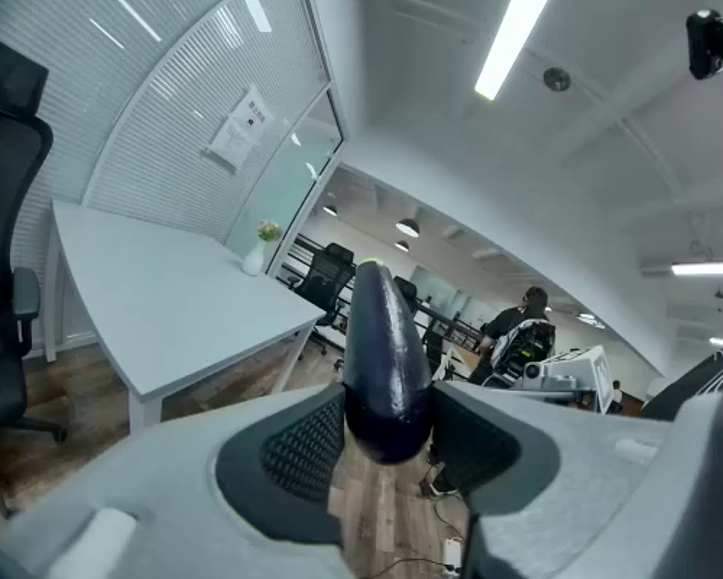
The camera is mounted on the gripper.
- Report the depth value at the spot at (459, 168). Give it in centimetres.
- 255.6 centimetres from the camera.
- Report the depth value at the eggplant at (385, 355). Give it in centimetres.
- 10.2 centimetres from the camera.
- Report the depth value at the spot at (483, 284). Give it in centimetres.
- 458.5 centimetres from the camera.
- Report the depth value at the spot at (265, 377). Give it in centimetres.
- 170.0 centimetres from the camera.
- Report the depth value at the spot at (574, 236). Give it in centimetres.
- 234.0 centimetres from the camera.
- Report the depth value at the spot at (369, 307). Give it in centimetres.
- 11.7 centimetres from the camera.
